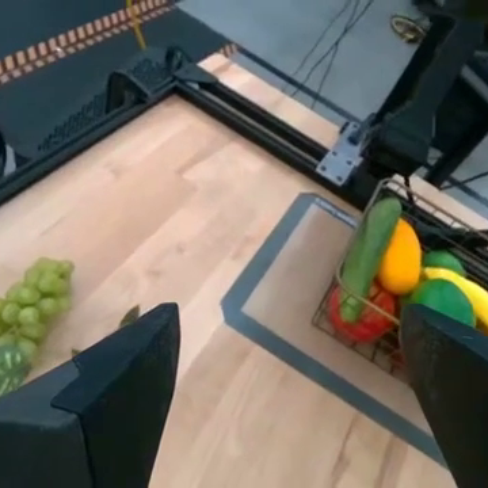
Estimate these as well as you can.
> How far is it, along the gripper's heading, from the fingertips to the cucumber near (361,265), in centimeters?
Roughly 36.4cm
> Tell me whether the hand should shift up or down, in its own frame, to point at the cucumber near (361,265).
Down
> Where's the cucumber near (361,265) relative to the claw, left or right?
Right
